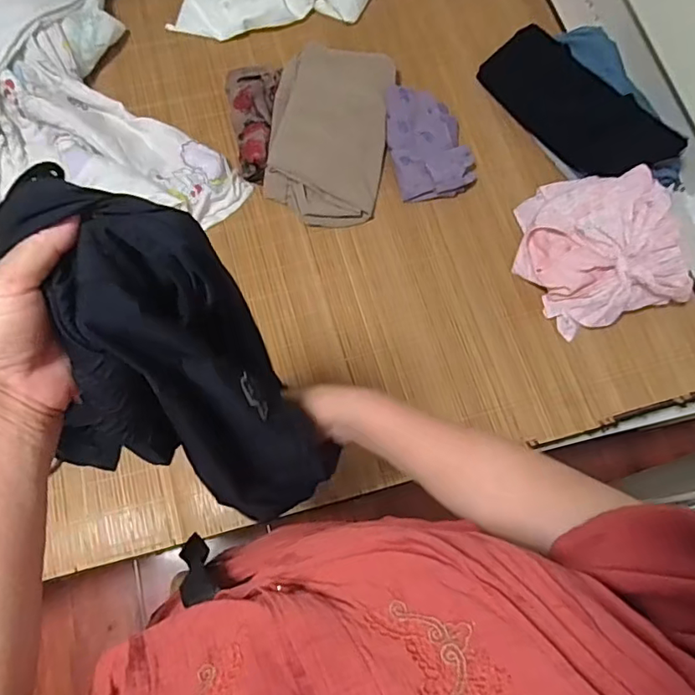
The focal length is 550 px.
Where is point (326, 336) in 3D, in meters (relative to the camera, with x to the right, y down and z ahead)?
(-0.038, -0.020, 0.939)

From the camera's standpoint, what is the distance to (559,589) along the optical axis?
10.09 inches

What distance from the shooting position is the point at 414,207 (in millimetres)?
1036

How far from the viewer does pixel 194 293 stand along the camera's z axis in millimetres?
327

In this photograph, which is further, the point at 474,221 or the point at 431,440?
the point at 474,221

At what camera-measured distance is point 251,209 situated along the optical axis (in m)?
1.000

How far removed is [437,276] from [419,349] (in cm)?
14.8

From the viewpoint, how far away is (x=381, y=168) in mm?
1033

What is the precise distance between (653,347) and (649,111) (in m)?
0.443

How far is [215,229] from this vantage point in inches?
38.48

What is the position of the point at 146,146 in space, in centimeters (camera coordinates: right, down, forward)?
(-37.1, -36.9, 97.9)

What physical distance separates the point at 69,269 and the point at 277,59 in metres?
0.959

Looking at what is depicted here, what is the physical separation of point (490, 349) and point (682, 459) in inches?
25.61

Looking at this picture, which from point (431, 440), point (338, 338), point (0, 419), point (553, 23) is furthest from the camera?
point (553, 23)

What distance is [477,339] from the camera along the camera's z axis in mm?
970

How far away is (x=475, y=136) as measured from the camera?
1.079 m

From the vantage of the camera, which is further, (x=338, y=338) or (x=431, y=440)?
(x=338, y=338)

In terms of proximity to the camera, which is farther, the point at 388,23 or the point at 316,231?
the point at 388,23

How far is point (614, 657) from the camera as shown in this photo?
22.1cm

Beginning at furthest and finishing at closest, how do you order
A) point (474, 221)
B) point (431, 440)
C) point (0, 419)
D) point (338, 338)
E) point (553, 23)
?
point (553, 23)
point (474, 221)
point (338, 338)
point (431, 440)
point (0, 419)

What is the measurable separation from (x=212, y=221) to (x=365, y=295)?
1.008 feet

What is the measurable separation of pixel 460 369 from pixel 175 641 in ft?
2.420

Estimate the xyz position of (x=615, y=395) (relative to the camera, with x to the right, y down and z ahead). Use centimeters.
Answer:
(45.3, 8.1, 96.6)
